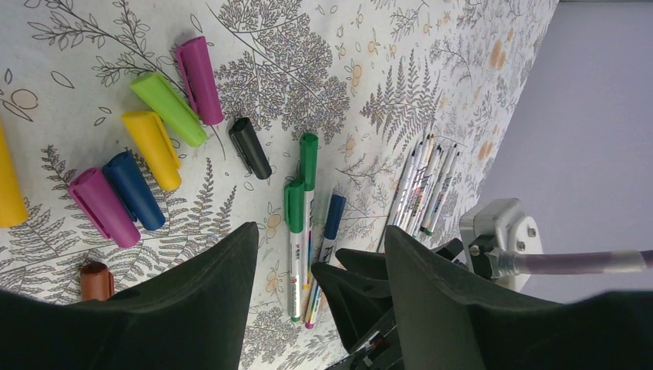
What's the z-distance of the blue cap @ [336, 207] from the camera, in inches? 11.4 inches
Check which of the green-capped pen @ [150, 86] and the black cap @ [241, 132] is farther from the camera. the black cap
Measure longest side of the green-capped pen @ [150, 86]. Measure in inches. 1.6 inches
